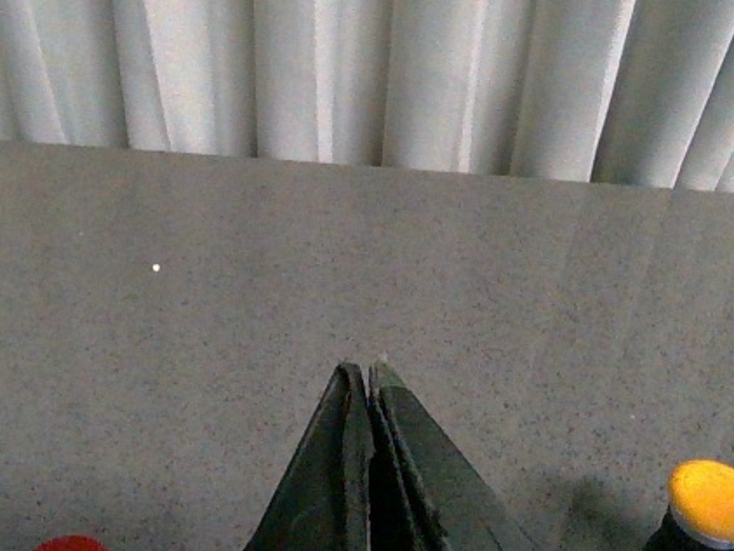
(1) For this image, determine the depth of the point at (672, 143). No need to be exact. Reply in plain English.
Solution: I'd estimate 680 mm.
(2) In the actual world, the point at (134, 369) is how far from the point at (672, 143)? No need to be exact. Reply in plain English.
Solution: ~533 mm
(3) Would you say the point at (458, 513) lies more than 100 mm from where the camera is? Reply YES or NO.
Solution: NO.
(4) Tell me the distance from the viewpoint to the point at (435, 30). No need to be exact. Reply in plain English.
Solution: It's roughly 620 mm from the lens.
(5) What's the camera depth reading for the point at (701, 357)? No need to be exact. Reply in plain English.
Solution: Approximately 494 mm.
